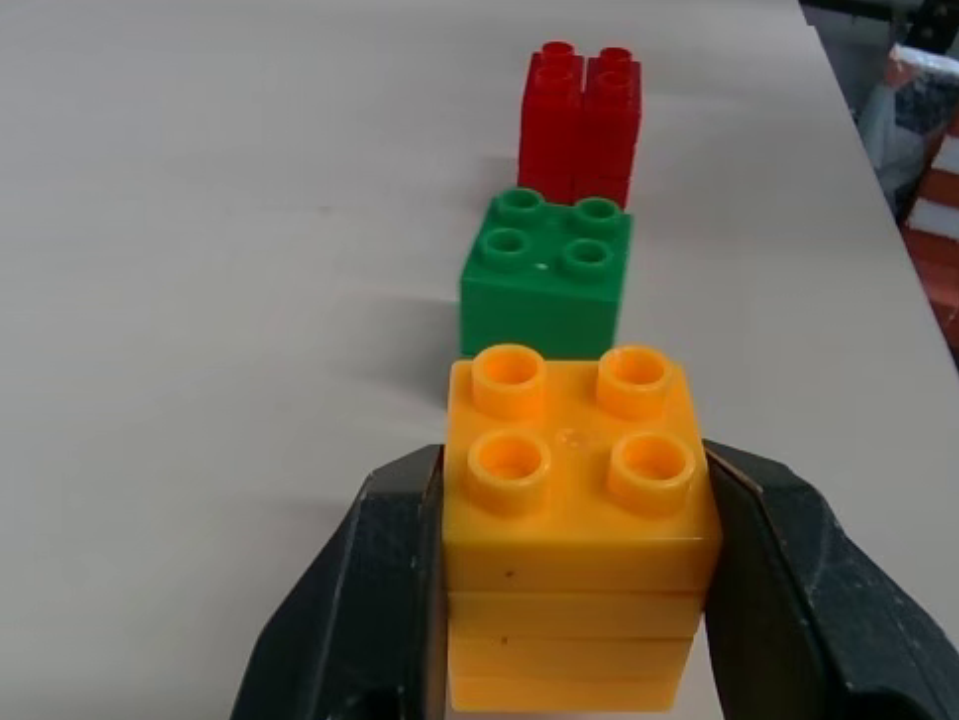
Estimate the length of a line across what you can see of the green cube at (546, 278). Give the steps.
Actual span ≈ 3.0 cm
Edge pixels: (464, 267), (621, 288)
Span in the image = √((621 - 464)² + (288 - 267)²) = 158 px
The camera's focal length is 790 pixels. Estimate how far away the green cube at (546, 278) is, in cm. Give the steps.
Distance = focal length · actual span / span in the image = 790 · 3.0 / 158 = 15.0 cm
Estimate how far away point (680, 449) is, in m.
0.09
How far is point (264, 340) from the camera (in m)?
0.18
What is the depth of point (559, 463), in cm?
9.2
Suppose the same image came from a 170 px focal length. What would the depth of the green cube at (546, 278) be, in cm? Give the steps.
Distance = focal length · actual span / span in the image = 170 · 3.0 / 158 = 3.2 cm
